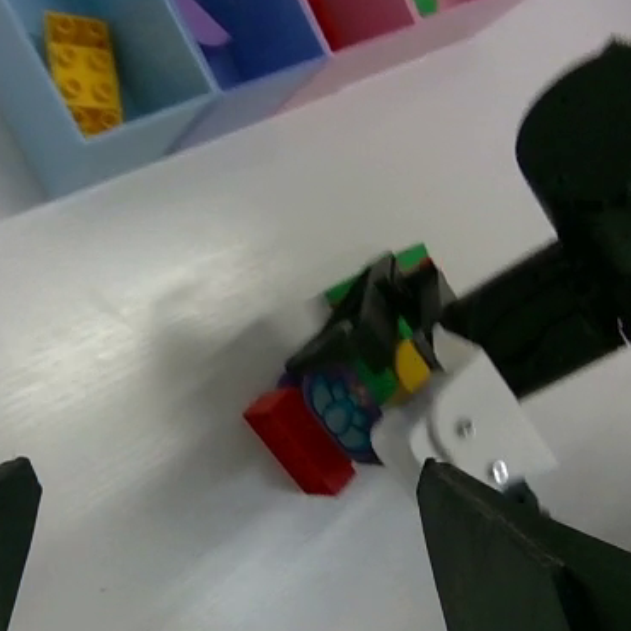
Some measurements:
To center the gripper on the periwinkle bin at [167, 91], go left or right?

left

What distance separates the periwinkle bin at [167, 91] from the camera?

33.1 cm

